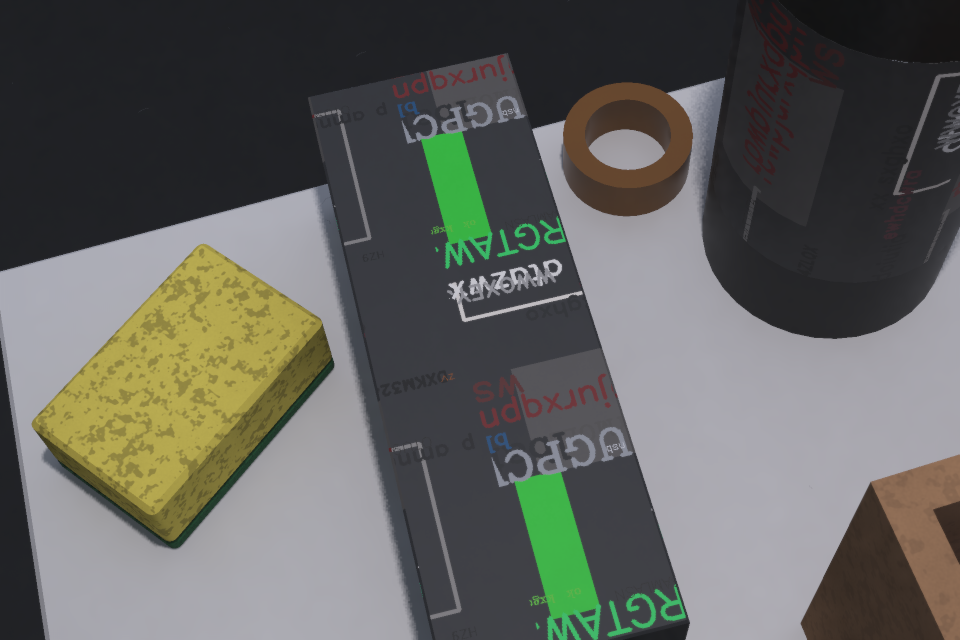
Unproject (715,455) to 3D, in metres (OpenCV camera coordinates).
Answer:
(0.081, 0.046, 0.499)

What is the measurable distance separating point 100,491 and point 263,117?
94.0 centimetres

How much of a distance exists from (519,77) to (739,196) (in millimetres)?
947

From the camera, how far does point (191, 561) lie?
19.28 inches

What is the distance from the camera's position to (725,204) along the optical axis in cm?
49.4

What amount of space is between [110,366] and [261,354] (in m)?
0.051

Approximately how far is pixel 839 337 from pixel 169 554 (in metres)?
0.245

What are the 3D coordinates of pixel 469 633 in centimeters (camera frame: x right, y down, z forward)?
(-0.3, 8.6, 40.1)

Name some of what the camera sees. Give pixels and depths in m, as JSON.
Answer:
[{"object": "sponge", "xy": [187, 394], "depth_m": 0.481}]

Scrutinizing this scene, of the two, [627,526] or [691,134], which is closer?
[627,526]

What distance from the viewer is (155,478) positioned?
46.7 cm

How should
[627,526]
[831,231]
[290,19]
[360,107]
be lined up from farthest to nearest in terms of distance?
[290,19], [360,107], [831,231], [627,526]

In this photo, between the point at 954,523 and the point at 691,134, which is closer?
the point at 954,523

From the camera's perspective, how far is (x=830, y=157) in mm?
427

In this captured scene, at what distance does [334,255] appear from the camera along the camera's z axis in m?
0.545

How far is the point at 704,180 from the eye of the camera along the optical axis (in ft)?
1.815

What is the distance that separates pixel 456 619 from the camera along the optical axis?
0.403 metres

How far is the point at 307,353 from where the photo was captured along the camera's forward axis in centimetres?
49.5
